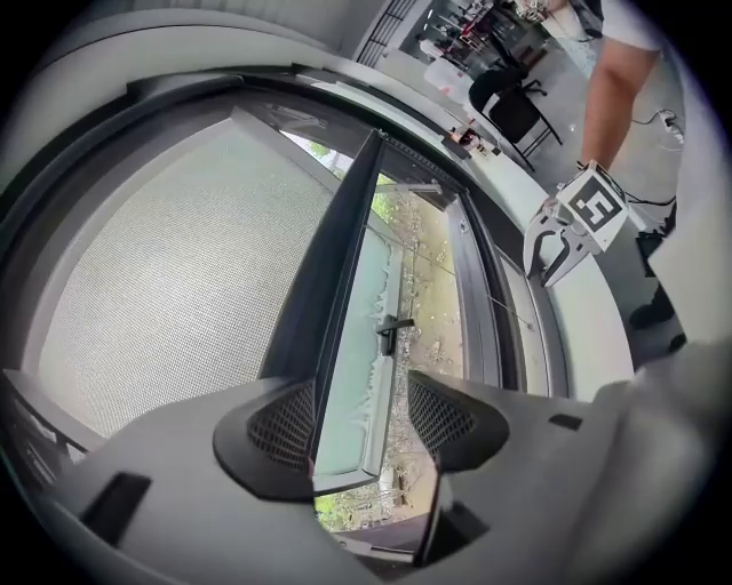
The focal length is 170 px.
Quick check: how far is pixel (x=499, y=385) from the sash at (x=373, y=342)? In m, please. about 0.334 m
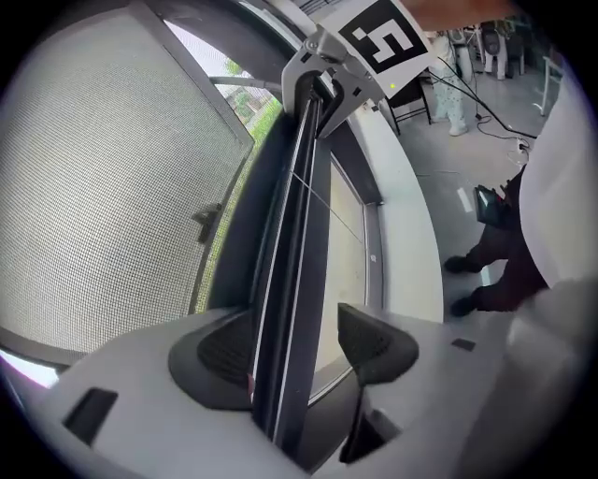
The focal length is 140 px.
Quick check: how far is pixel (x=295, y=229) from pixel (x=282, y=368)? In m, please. about 0.153 m
